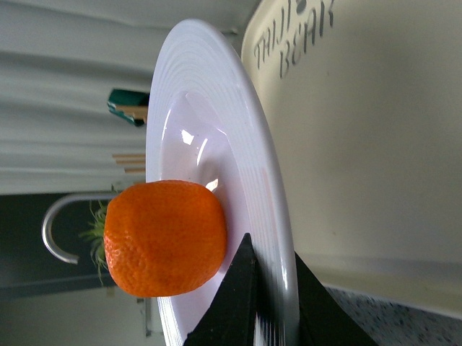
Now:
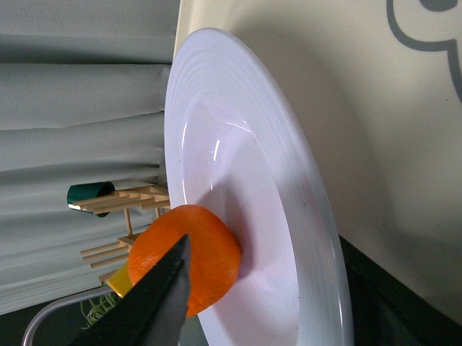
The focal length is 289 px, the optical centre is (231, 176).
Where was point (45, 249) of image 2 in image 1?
[74, 145]
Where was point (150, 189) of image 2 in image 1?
hidden
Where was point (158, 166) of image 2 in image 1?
hidden
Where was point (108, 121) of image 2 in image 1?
hidden
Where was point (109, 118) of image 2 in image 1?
hidden
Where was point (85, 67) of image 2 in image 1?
out of view
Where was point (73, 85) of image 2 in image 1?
out of view
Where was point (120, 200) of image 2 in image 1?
hidden
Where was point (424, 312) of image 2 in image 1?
on the gripper
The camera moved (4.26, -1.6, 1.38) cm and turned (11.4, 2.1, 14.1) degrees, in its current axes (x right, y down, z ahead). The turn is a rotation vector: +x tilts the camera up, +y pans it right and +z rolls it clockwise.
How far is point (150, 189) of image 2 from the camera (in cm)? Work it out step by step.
In image 1: hidden, so can't triangulate
Depth ≈ 46.7 cm
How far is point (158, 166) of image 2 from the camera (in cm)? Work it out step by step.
In image 1: hidden, so can't triangulate
Depth ≈ 53.7 cm
